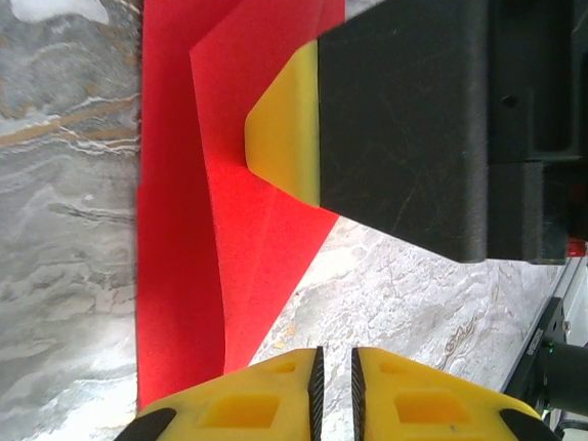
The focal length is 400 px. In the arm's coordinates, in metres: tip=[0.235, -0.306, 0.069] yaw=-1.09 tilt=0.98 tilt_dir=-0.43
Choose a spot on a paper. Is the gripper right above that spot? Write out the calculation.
Paper: pixel (204, 228)
Where the gripper would land: (208, 336)
Error right in the picture ≈ -0.003 m
Error up in the picture ≈ 0.034 m
Picture right, in the arm's axes = (cos(yaw), sin(yaw)) = (cos(-1.09), sin(-1.09)) = (0.462, -0.887)
Picture up, in the arm's axes = (-sin(yaw), cos(yaw)) = (0.887, 0.462)
Move = error right * picture right + error up * picture up = -0.003 * (0.462, -0.887) + 0.034 * (0.887, 0.462) = (0.029, 0.018) m
Goal = tip + move = (0.235, -0.306) + (0.029, 0.018) = (0.264, -0.288) m
Distance to move = sqrt(0.029^2 + 0.018^2) = 0.034 m
Lined up (within 0.02 m)? 0.034 >= 0.02, so no
